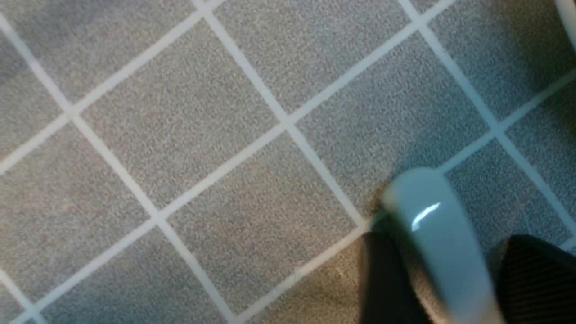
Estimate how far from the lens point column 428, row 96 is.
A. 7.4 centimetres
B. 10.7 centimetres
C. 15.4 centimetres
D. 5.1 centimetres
B
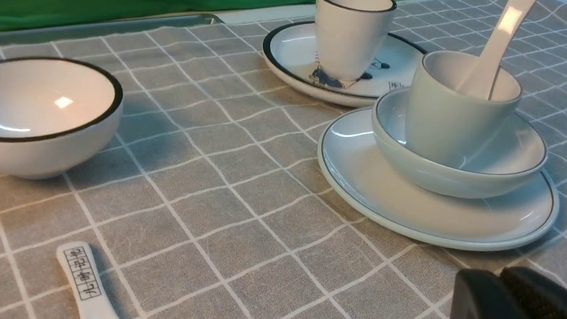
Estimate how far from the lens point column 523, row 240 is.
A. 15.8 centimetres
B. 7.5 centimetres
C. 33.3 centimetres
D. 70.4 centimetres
C
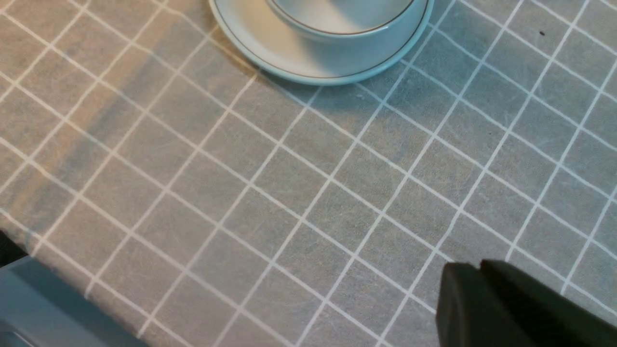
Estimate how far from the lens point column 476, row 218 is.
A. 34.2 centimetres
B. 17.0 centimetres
A
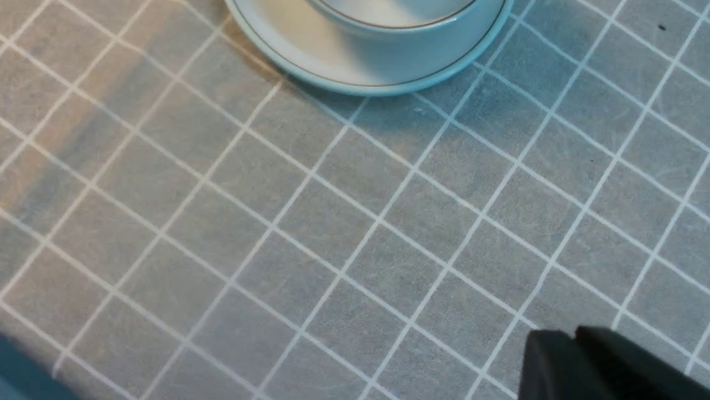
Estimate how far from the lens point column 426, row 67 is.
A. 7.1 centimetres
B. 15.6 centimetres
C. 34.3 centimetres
C
